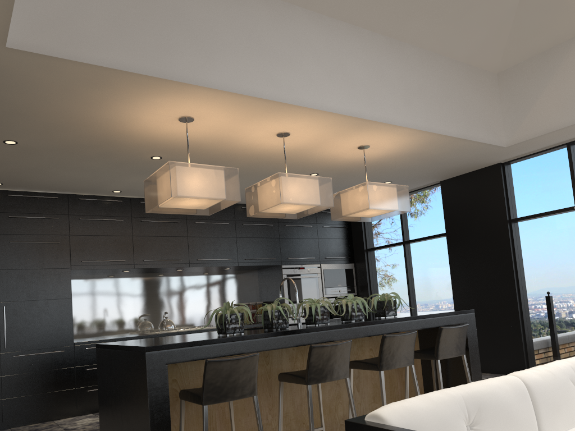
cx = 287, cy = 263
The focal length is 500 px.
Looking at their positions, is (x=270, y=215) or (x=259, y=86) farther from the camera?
(x=270, y=215)

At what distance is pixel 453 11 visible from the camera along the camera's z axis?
433 centimetres

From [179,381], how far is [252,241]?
364 cm

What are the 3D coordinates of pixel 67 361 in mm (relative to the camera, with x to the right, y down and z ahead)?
(-2426, 1084, 5471)

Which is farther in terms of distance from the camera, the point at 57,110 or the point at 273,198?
the point at 273,198

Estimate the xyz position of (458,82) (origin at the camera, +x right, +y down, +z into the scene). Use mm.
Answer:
(1706, -1805, 4946)

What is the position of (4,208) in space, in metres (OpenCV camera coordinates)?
(-3.03, -0.58, 5.30)

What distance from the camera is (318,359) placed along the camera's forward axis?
344 centimetres

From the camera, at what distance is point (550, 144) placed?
532 cm

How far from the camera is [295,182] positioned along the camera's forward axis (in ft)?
13.1

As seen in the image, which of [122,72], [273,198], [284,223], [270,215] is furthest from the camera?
[284,223]

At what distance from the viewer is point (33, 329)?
5322 mm

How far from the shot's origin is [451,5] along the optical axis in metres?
4.26

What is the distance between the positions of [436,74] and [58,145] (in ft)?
11.5

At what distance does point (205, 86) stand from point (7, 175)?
8.91 ft

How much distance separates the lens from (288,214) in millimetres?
4595

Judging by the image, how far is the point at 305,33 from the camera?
3878 millimetres

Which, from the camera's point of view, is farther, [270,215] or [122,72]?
[270,215]

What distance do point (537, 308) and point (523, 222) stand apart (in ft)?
3.32

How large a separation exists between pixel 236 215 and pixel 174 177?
11.4ft

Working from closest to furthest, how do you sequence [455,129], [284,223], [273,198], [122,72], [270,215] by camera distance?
[122,72]
[273,198]
[270,215]
[455,129]
[284,223]

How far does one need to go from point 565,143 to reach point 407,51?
2.14m

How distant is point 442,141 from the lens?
4.90 meters
